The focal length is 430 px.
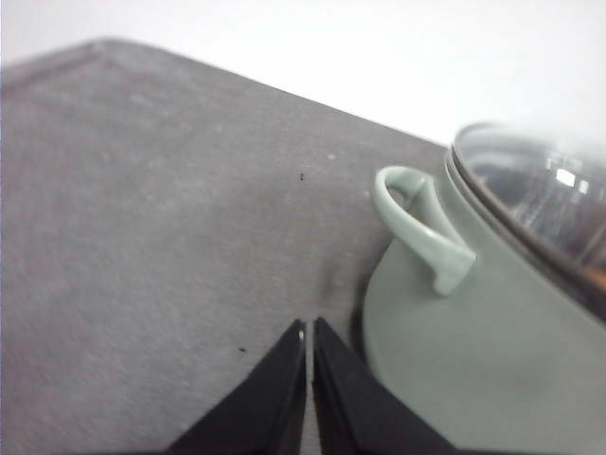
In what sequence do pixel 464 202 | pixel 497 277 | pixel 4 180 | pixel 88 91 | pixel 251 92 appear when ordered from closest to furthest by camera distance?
pixel 497 277 < pixel 464 202 < pixel 4 180 < pixel 88 91 < pixel 251 92

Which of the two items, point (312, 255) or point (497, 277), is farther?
point (312, 255)

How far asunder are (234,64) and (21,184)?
17.77 inches

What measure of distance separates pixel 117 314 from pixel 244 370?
8.2 centimetres

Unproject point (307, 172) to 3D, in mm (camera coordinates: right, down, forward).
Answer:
(-9, -62, 487)

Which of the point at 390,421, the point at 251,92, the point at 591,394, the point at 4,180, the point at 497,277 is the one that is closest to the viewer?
the point at 390,421

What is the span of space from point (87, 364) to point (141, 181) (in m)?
0.187

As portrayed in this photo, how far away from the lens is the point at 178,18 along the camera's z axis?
0.669 meters

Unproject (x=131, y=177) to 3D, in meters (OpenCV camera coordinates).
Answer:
(-0.158, -0.042, 0.371)

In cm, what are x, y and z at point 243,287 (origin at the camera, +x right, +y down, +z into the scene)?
(-5.1, 4.3, 30.5)

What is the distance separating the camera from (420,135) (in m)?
0.732

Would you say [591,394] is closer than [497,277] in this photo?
Yes

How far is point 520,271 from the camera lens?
0.165 m

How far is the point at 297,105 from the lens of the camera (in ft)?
2.206

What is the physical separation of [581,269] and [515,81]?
617mm

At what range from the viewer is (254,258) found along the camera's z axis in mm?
334

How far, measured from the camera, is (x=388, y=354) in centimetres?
22.7

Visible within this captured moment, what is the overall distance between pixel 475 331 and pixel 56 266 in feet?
0.802

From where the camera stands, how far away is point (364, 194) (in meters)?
0.487

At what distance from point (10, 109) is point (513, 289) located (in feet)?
1.474

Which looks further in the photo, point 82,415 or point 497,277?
point 82,415

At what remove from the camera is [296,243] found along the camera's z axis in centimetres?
36.9

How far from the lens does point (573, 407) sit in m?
0.154
